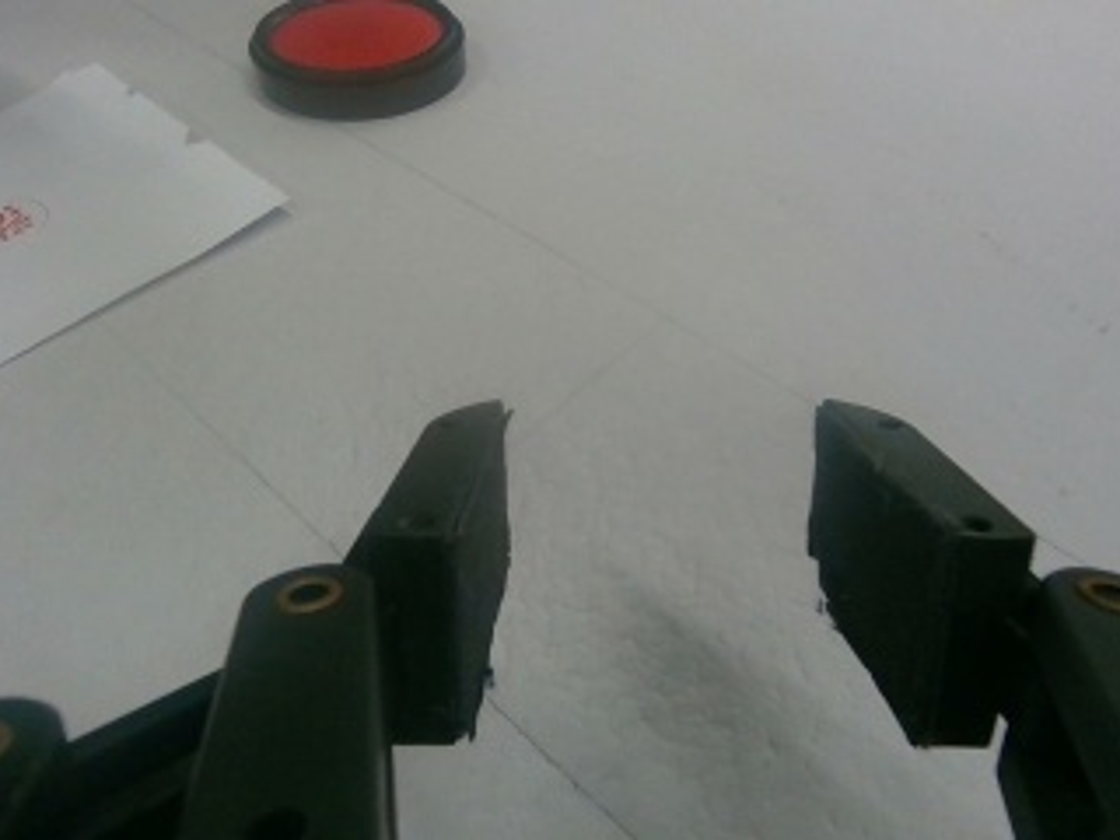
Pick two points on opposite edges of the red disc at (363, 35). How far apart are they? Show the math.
True size ≈ 5.5 cm
Edges: (271, 35), (439, 35)
Size in pixels = 439 - 271 = 168 px
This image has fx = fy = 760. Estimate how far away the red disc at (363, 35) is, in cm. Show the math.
Depth = focal length · true size / size in pixels = 760 · 5.5 / 168 = 24.9 cm
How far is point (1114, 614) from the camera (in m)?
0.06
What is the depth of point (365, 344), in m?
0.17
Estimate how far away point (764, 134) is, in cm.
23.8
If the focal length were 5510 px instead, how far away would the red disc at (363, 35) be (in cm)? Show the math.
Depth = focal length · true size / size in pixels = 5510 · 5.5 / 168 = 180.4 cm
